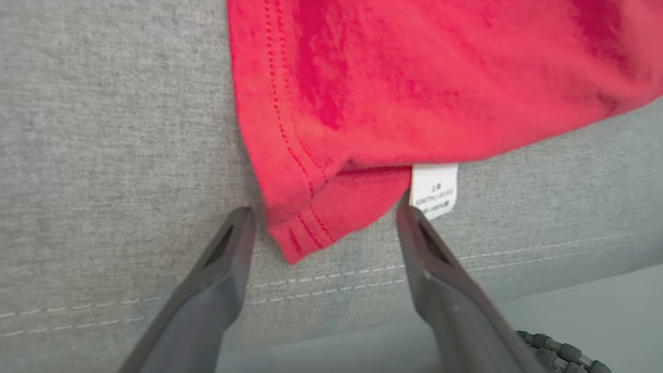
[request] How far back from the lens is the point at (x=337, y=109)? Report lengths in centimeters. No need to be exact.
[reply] Maybe 12 cm.
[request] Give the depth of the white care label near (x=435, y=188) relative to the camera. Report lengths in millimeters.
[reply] Looks like 145 mm.
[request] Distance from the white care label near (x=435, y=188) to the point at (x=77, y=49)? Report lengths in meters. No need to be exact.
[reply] That's roughly 0.13 m.
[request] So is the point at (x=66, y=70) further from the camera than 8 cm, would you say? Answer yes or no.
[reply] yes
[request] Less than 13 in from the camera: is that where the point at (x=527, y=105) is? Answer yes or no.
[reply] yes
